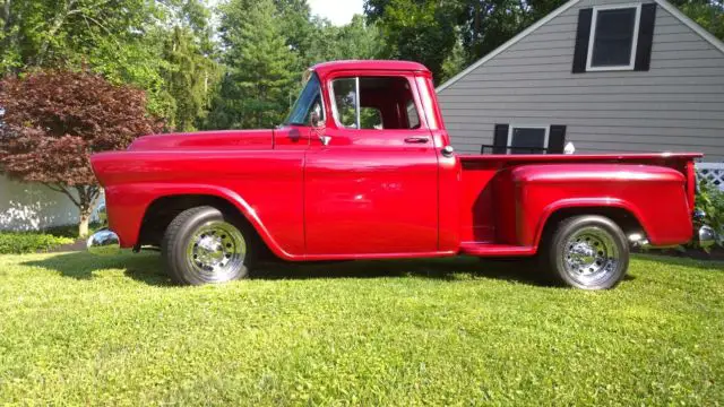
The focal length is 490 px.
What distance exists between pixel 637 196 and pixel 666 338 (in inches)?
64.9

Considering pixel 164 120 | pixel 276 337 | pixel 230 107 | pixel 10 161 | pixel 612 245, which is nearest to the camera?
pixel 276 337

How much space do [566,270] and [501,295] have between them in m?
0.84

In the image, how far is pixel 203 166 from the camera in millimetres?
4066

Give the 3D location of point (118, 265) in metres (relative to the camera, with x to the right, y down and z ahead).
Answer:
(-2.57, 0.65, 5.13)

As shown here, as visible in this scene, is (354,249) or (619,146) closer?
(354,249)

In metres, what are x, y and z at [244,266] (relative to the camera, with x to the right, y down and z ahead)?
(-1.04, 0.56, 4.35)

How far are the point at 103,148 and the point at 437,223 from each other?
9744 millimetres

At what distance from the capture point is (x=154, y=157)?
159 inches

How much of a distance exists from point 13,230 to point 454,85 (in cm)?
1170

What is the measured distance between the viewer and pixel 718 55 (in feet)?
33.2

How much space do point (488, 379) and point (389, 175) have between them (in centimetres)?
208

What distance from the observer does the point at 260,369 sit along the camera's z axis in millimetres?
2609

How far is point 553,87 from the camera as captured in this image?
1220cm

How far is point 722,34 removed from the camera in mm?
27562

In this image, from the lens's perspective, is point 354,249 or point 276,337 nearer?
point 276,337

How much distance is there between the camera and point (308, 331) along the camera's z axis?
3.10m

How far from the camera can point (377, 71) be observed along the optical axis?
4582 millimetres

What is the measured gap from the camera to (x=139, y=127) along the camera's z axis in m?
11.5

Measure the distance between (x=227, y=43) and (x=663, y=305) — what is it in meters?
55.4

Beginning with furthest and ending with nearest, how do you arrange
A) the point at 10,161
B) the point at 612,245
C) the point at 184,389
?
1. the point at 10,161
2. the point at 612,245
3. the point at 184,389

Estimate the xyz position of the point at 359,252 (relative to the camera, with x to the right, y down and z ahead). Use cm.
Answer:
(-3, 44, 432)

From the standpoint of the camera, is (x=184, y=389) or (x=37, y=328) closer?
(x=184, y=389)
